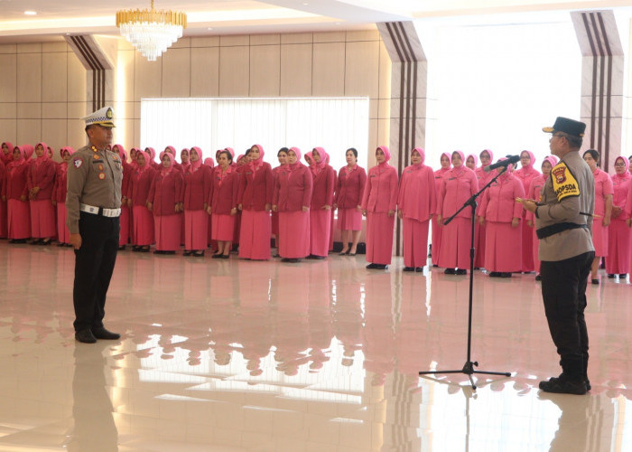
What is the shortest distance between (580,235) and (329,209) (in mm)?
8208

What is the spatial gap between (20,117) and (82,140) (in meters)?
1.69

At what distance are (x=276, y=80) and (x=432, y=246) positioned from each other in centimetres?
480

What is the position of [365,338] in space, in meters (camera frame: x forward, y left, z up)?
(6.68, -0.39, -0.89)

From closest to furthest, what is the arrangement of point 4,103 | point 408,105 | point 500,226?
point 500,226, point 408,105, point 4,103

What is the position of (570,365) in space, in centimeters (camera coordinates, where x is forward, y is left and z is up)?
(507, -153, -84)

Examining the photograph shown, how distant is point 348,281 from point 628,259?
3.69 metres

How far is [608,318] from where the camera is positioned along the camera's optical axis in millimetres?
7797

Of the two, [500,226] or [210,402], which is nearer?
[210,402]

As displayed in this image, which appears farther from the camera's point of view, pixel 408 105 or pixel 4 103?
pixel 4 103

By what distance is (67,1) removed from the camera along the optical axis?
532 inches

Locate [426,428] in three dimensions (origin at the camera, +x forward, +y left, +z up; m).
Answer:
(4.37, -0.58, -1.05)

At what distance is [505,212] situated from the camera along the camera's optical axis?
434 inches

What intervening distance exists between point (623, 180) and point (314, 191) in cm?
458

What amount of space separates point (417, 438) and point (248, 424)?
88cm

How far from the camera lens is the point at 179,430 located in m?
4.24

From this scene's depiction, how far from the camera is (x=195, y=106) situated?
16031 millimetres

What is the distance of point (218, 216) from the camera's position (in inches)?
515

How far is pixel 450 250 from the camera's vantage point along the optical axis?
11.3 m

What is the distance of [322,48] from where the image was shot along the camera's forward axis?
14.7 metres

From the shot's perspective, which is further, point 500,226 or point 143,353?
point 500,226

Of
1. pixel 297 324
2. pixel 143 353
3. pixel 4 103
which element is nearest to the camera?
pixel 143 353

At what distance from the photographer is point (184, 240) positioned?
13.9 meters
